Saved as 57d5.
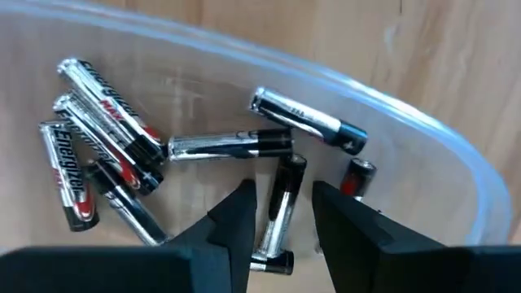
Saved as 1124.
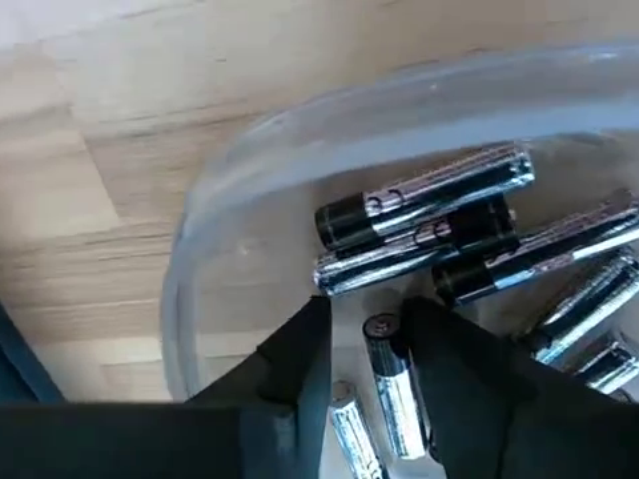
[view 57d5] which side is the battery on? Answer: left
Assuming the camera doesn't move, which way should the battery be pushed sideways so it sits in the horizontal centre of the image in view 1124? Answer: left
